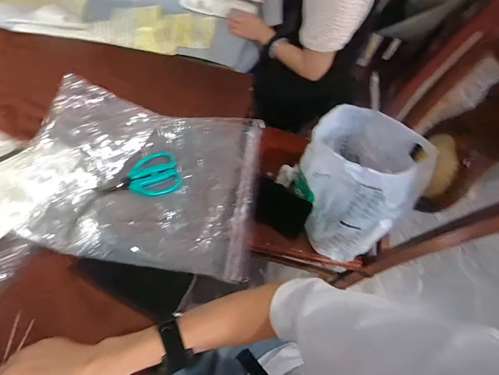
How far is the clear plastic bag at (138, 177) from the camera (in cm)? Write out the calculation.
Endpoints: (32, 155), (254, 199)
Actual size ≈ 37.2 cm
Apparent size = √((254 - 32)² + (199 - 155)²) = 226 px
Focal length ≈ 310 px
Depth = focal length × actual size / apparent size = 310 × 37.2 / 226 = 51.0 cm
